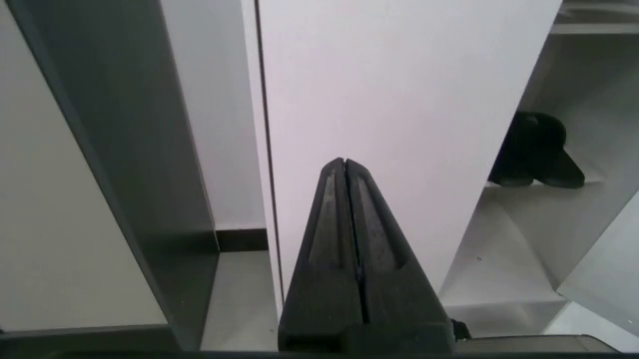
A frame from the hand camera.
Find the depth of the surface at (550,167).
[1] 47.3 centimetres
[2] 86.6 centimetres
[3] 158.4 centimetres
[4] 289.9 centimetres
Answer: 1
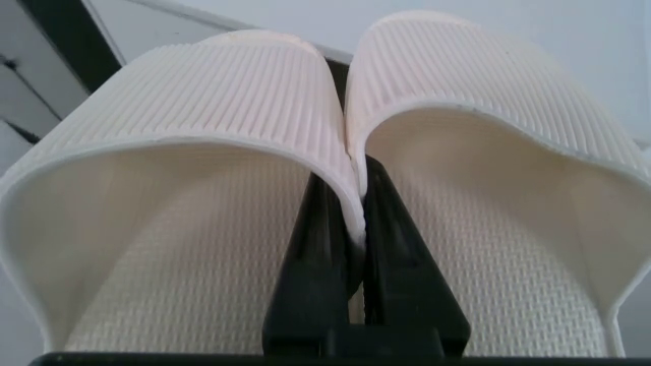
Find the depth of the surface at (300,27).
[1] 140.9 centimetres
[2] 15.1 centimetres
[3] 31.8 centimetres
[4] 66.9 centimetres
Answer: 3
